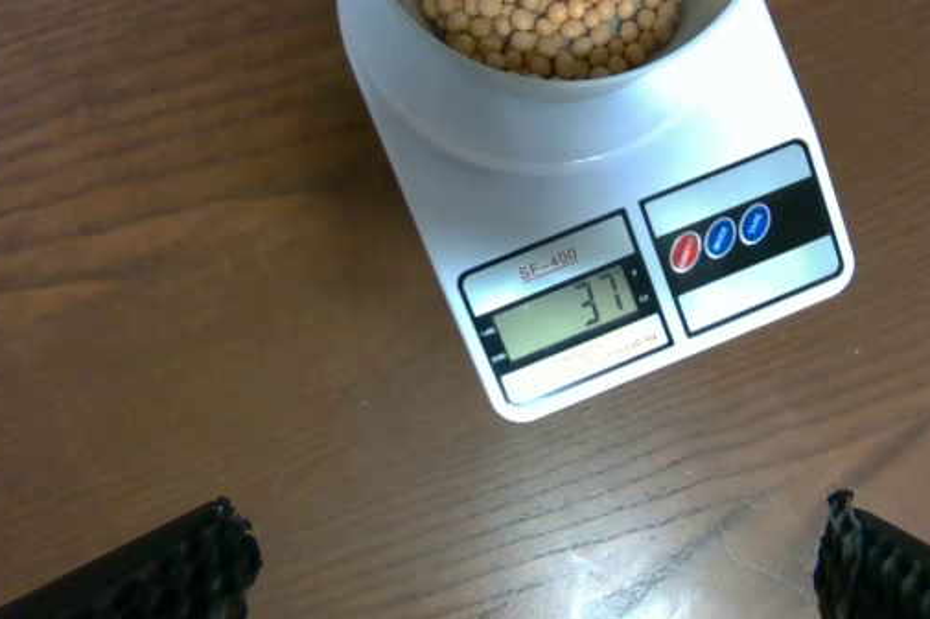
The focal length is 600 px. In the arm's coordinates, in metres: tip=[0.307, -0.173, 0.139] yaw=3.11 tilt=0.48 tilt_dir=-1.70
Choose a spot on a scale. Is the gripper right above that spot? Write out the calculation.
Scale: pixel (627, 210)
Where the gripper would land: (516, 424)
Gap right in the picture ≈ 0.039 m
Gap up in the picture ≈ 0.082 m
Picture right, in the arm's axes = (cos(yaw), sin(yaw)) = (cos(3.11), sin(3.11)) = (-1.000, 0.032)
Picture up, in the arm's axes = (-sin(yaw), cos(yaw)) = (-0.032, -1.000)
Move = gap right × picture right + gap up × picture up = 0.039 × (-1.000, 0.032) + 0.082 × (-0.032, -1.000) = (-0.042, -0.081) m
Target = tip + move = (0.307, -0.173) + (-0.042, -0.081) = (0.265, -0.254) m
Length of the move = √((-0.042)² + (-0.081)²) = 0.091 m
Lined up (within 0.02 m)? 0.091 ≥ 0.02, so no
